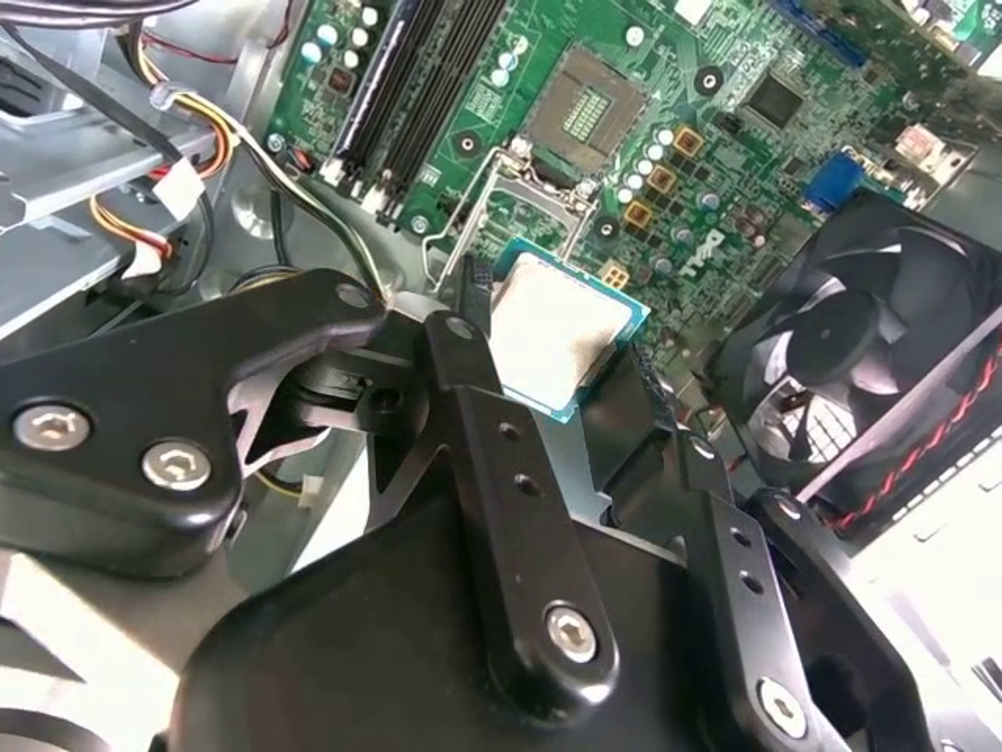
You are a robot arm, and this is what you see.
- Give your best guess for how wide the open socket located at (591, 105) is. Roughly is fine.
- 4 cm.
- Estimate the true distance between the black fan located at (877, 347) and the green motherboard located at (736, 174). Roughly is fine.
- 12 cm.
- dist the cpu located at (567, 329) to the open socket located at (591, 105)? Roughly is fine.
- 16 cm.
